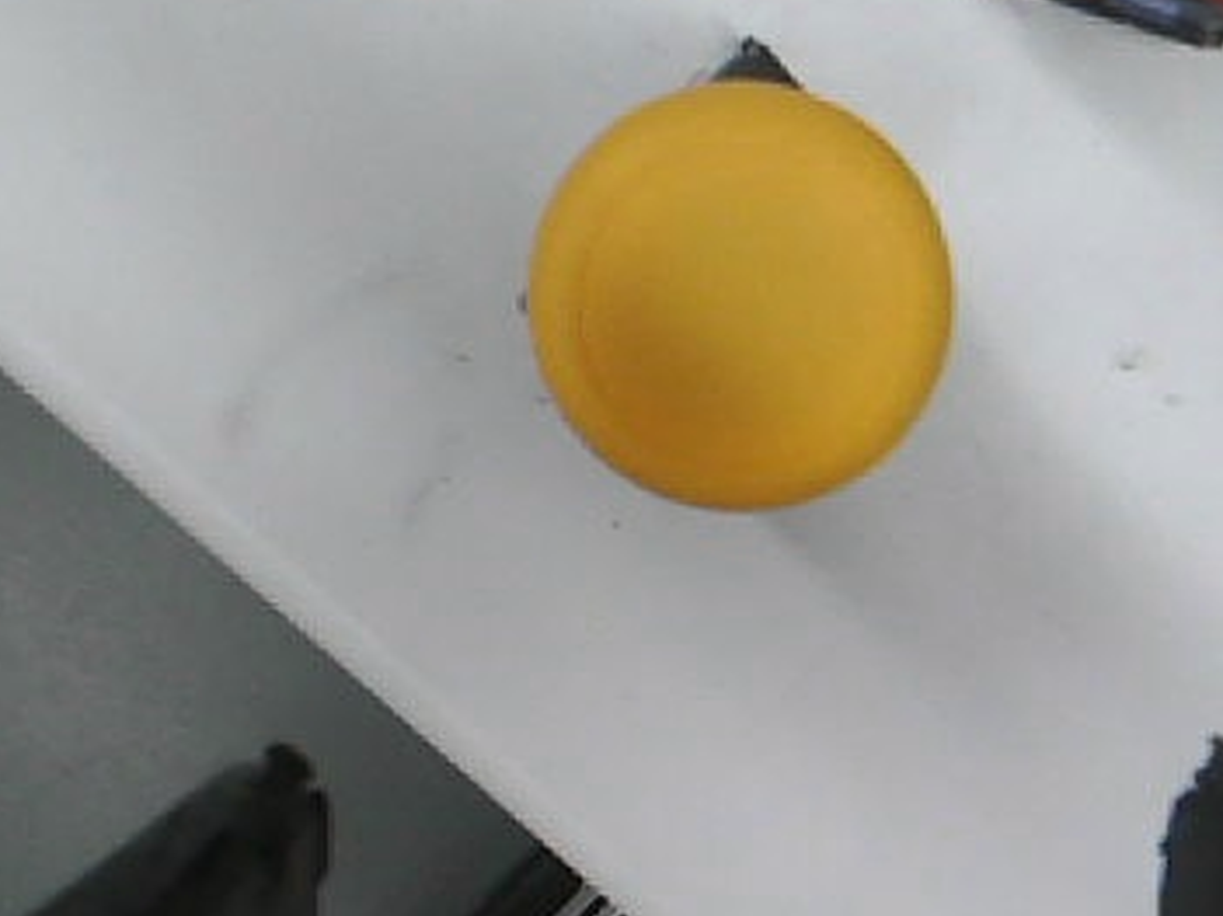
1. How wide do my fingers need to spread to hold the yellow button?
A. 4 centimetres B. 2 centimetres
A.
